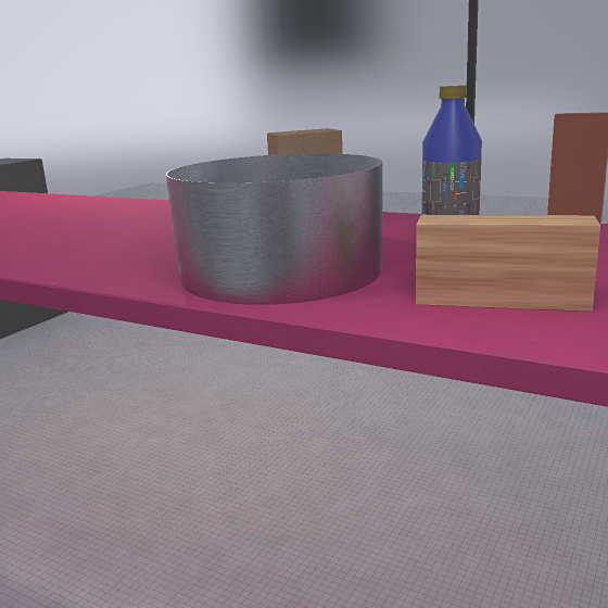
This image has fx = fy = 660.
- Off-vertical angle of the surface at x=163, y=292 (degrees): 90
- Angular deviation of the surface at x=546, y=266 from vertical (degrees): 0
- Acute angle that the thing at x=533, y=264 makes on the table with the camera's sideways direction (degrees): 16
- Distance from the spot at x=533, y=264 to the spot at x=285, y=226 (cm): 23
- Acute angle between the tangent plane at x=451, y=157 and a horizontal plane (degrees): 90
